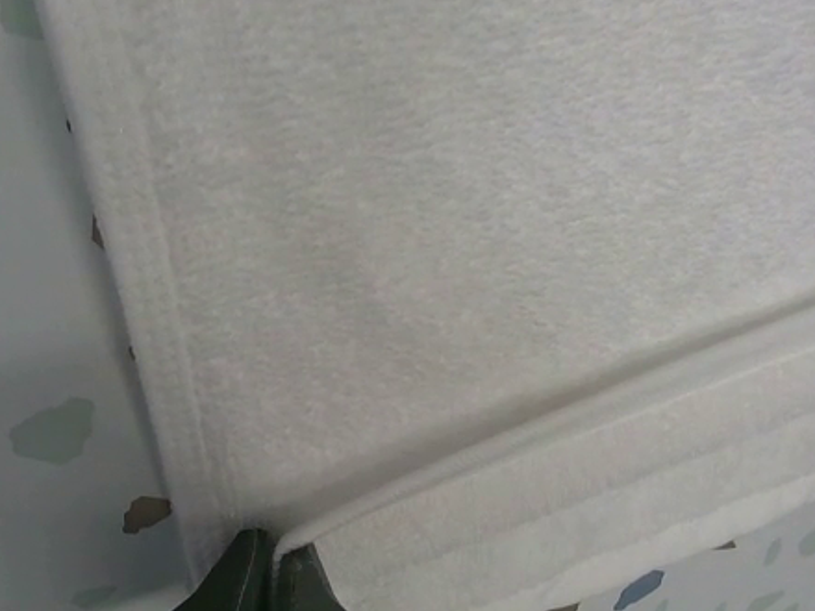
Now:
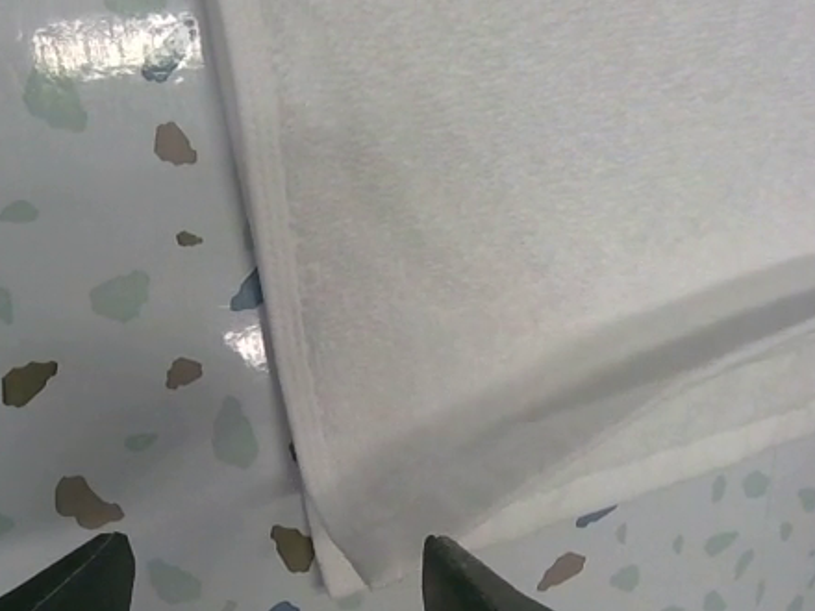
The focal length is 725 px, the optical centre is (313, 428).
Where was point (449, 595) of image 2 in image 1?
on the gripper
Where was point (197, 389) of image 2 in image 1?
[166, 530]
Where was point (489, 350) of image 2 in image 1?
[537, 443]
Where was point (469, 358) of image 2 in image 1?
[512, 453]
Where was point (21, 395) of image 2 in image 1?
out of view
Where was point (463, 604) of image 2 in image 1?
on the gripper
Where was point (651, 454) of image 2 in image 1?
[706, 528]
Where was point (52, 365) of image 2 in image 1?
out of view
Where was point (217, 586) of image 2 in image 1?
out of view
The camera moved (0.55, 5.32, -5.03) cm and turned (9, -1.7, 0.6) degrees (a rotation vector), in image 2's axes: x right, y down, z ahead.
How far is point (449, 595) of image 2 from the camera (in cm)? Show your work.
Match in image 1: it moves with the camera, so can't triangulate
Depth ≈ 12.5 cm
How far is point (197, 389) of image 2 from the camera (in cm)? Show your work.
Match in image 1: (166, 530)
Lens distortion: small
Corrected for the turn = (166, 530) rotated by (-9, 1.7, -0.6) degrees = (185, 650)
Shift in y = 650 - 389 = 261 px
Pixels from centre = 650 - 428 = 222 px
Depth = (focal length · move down - pixels from centre · move ahead) / shift = (725 · 5.32 - 222 · (-5.03)) / 261 = (3857 - (-1116.66)) / 261 = 4973.66 / 261 = 19.1 cm
